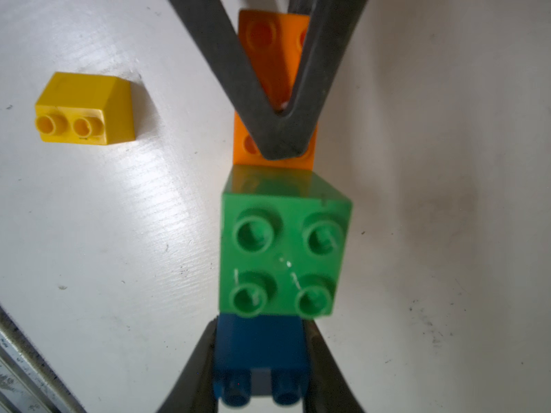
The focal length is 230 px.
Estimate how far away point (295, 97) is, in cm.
6.6
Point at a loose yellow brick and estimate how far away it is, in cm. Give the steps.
Pixel: (84, 109)
Edge pixels: (83, 144), (87, 74)
Size in pixels = √((87 - 83)² + (144 - 74)²) = 70 px
Actual size ≈ 3.6 cm
Distance = focal length · actual size / size in pixels = 230 · 3.6 / 70 = 11.8 cm
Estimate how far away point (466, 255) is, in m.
0.180
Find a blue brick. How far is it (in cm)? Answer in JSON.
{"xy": [259, 339], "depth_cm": 7.8}
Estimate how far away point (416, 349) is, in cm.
20.6
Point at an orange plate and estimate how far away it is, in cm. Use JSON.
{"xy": [272, 46], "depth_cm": 7.5}
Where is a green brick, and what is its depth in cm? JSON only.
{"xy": [281, 250], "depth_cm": 5.9}
